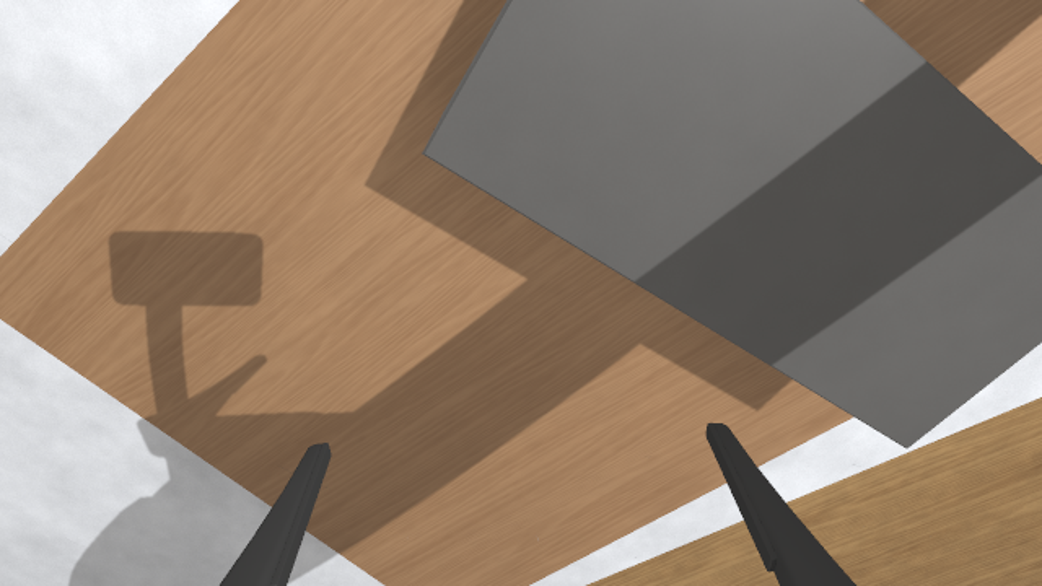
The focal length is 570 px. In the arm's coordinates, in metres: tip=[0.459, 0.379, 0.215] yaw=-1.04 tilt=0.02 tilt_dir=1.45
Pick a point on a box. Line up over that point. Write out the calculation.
Box: at (769, 186)
Where the gripper would land: (513, 210)
Offset right in the picture ≈ 0.091 m
Offset up in the picture ≈ 0.035 m
Picture right, in the arm's axes = (cos(yaw), sin(yaw)) = (cos(-1.04), sin(-1.04)) = (0.506, -0.862)
Picture up, in the arm's axes = (-sin(yaw), cos(yaw)) = (0.862, 0.506)
Move = offset right · picture right + offset up · picture up = 0.091 · (0.506, -0.862) + 0.035 · (0.862, 0.506) = (0.076, -0.061) m
New position = tip + move = (0.459, 0.379) + (0.076, -0.061) = (0.535, 0.318) m
Distance to move = √(0.076² + (-0.061)²) = 0.097 m
Lined up to begin with (within 0.02 m)? 0.097 ≥ 0.02, so no
